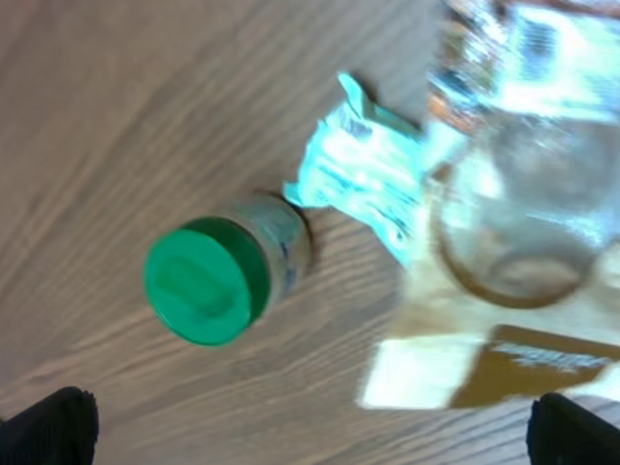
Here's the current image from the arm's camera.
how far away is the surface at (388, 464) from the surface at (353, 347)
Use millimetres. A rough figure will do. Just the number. 92
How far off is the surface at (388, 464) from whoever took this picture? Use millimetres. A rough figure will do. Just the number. 347
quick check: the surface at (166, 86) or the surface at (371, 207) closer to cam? surface at (371, 207)
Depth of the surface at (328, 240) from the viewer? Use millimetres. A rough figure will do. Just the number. 314
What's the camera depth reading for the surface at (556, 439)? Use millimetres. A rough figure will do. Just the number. 84
